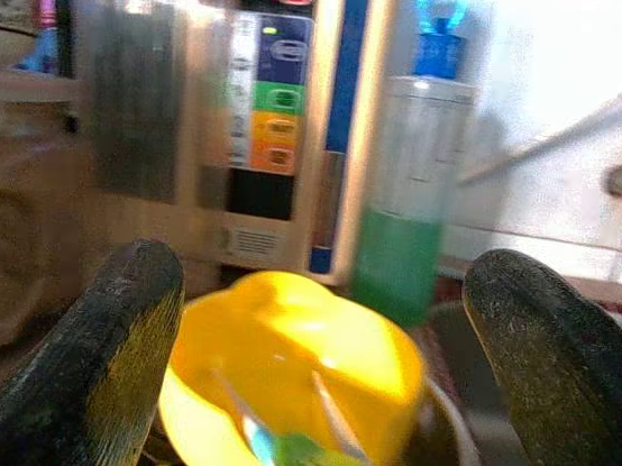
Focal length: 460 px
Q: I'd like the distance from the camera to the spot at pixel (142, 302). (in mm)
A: 74
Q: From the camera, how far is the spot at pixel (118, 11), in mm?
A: 227
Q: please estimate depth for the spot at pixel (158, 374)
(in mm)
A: 85
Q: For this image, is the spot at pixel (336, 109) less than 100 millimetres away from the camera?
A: No
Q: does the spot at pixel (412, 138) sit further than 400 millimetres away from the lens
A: No
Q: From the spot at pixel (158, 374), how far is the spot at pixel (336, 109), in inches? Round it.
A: 10
